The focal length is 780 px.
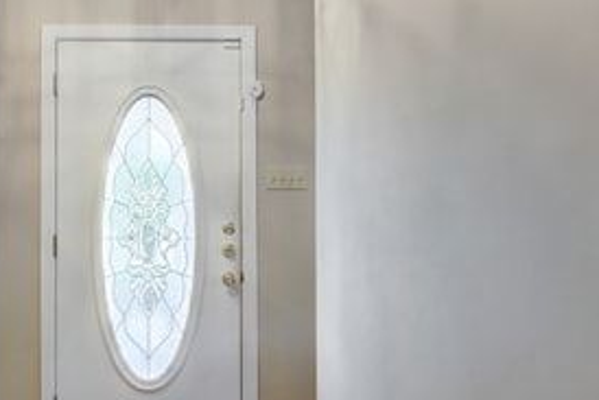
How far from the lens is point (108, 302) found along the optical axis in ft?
11.7

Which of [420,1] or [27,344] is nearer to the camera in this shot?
[420,1]

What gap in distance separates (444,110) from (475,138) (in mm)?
159

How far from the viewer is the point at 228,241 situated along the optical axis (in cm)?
368

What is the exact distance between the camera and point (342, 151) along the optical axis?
2.46 metres

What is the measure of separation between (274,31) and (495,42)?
7.79 feet

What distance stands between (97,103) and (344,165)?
161 centimetres

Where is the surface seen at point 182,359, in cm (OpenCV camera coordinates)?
(-55, 75, 361)

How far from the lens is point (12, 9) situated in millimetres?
3500

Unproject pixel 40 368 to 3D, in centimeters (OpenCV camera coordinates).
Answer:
(-121, 79, 349)

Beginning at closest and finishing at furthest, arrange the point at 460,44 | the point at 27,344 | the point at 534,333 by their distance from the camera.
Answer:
1. the point at 534,333
2. the point at 460,44
3. the point at 27,344

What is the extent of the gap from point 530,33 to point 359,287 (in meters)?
1.06

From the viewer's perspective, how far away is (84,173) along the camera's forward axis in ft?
11.7

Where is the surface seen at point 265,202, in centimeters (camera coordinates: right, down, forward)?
(-17, 1, 374)

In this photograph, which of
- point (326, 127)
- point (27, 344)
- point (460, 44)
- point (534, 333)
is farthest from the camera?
point (27, 344)

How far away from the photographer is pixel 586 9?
121 cm

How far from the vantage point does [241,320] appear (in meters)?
3.68

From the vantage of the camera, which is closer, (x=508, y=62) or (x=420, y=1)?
(x=508, y=62)

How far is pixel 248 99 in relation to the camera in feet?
12.2

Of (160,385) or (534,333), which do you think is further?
(160,385)

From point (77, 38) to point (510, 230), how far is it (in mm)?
2678

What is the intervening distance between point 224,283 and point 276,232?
0.35 meters

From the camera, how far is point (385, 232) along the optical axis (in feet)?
6.76
